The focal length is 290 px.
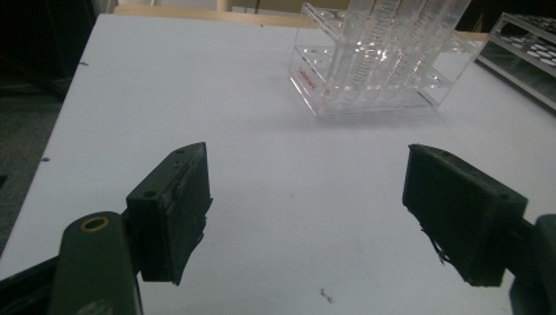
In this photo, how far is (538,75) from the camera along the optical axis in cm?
37.4

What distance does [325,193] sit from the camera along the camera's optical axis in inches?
7.92

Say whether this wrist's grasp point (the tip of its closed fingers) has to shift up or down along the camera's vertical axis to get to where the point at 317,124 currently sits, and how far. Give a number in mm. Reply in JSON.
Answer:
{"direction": "up", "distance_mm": 32}

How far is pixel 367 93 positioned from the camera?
0.272 metres

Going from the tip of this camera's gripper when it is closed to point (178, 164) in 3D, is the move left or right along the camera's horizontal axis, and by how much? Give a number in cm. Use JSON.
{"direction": "left", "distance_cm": 3.8}

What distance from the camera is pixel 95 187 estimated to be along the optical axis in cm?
17.1

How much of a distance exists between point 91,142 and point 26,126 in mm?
1140

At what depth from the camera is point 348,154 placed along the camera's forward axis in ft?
0.774

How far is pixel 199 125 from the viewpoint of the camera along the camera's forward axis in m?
0.229

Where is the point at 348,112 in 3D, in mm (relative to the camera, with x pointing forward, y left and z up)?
(279, -69, 45)

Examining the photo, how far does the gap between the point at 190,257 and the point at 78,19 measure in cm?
135.7

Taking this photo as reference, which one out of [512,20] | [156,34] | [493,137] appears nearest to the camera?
[493,137]

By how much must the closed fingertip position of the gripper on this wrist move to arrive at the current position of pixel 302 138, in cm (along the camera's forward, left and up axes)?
(12.8, -1.1, 1.8)

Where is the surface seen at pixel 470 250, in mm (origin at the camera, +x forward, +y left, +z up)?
(74, -50, -24)

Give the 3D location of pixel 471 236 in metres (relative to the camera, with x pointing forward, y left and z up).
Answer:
(0.073, -0.050, -0.021)

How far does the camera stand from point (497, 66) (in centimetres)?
41.5

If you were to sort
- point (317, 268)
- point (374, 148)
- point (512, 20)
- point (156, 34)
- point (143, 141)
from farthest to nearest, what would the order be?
point (512, 20), point (156, 34), point (374, 148), point (143, 141), point (317, 268)

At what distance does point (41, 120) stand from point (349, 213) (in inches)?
50.37

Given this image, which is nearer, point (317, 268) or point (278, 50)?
point (317, 268)

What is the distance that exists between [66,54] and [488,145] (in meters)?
1.402

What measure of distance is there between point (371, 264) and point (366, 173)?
0.076 metres

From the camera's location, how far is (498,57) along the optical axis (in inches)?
16.39

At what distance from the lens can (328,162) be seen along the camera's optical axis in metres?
0.225

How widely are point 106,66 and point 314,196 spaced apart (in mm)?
227

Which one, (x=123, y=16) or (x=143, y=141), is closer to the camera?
(x=143, y=141)

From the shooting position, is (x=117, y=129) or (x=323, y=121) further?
(x=323, y=121)

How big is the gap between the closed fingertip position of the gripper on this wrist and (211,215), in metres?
0.085
